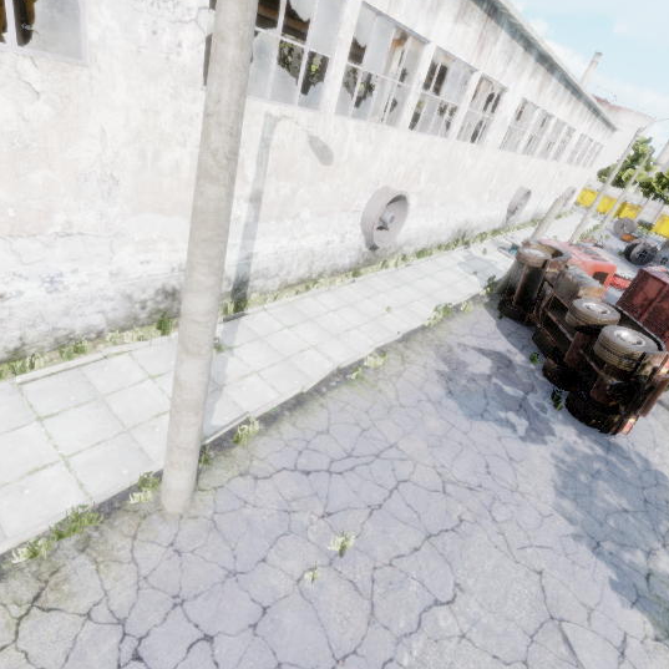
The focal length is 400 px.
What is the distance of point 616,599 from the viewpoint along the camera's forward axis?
7.26 meters

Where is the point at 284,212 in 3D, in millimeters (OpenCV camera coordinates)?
(-1414, -3502, 11172)

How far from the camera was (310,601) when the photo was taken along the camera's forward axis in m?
5.93

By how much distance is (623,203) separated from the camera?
5593cm

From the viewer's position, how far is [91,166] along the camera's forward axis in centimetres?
691

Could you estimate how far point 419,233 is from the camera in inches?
741

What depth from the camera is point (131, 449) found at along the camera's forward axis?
7067mm

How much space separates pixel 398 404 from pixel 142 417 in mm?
5683

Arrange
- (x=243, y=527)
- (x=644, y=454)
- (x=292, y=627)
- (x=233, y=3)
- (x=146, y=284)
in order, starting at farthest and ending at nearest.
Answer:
1. (x=644, y=454)
2. (x=146, y=284)
3. (x=243, y=527)
4. (x=292, y=627)
5. (x=233, y=3)

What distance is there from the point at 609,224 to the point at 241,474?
5950 cm

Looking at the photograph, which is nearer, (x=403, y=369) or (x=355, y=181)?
(x=403, y=369)

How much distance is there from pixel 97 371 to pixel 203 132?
6532mm

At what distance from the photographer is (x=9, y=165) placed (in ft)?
19.9

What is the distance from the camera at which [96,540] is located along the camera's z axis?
5.81 metres

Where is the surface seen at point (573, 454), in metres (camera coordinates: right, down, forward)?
(6.06, 3.00, 10.24)

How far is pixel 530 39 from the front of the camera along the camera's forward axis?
16.2 m

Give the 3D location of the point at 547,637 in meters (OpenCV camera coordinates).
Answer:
(3.30, 4.65, 6.43)

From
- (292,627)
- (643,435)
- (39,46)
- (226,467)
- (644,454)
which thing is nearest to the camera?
(292,627)

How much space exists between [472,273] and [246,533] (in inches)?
658

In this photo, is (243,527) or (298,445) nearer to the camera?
(243,527)

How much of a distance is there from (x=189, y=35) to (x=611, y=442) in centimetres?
1381

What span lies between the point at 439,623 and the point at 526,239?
1464 centimetres

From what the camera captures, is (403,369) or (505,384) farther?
(505,384)
